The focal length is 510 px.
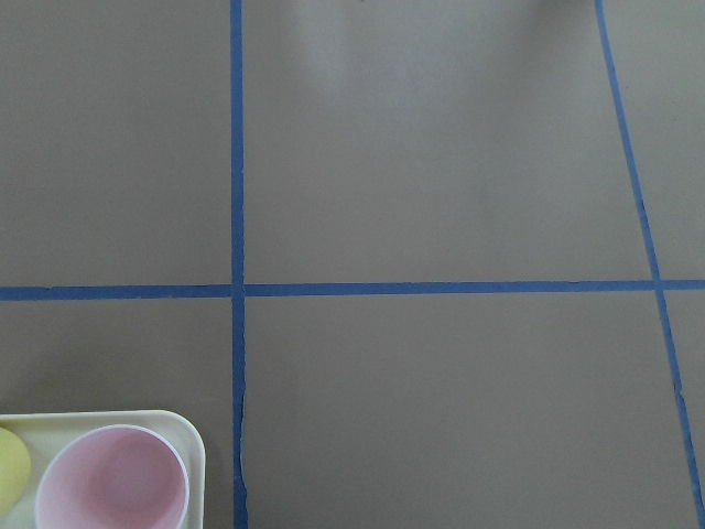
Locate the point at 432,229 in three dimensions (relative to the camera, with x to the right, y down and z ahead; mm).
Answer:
(70, -33, 454)

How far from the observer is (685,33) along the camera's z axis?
59.5 cm

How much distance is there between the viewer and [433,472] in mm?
403

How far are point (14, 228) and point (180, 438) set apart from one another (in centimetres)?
19.4

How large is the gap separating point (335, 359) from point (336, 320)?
0.104 feet

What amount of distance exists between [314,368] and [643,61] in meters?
0.498

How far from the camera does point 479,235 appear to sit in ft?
1.522

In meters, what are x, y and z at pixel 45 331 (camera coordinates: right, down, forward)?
(-0.217, 0.045, 0.361)

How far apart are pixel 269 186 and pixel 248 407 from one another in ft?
0.581

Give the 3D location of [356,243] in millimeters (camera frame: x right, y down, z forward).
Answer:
(3, -21, 434)

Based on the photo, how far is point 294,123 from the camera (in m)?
0.446

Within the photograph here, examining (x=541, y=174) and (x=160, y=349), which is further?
(x=541, y=174)

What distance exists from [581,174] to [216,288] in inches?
14.42

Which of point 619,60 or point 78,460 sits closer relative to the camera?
point 78,460

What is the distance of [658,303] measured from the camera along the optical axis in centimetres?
49.4

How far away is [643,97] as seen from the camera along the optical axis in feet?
1.818

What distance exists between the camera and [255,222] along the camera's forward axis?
0.417 m

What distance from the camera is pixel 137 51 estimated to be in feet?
1.402

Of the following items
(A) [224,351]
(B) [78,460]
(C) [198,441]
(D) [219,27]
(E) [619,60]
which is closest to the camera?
(B) [78,460]

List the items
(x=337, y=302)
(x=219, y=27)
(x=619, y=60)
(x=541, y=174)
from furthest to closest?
1. (x=619, y=60)
2. (x=541, y=174)
3. (x=219, y=27)
4. (x=337, y=302)

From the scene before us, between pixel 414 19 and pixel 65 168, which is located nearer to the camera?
pixel 65 168

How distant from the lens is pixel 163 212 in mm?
401

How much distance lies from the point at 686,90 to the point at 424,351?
1.443 feet
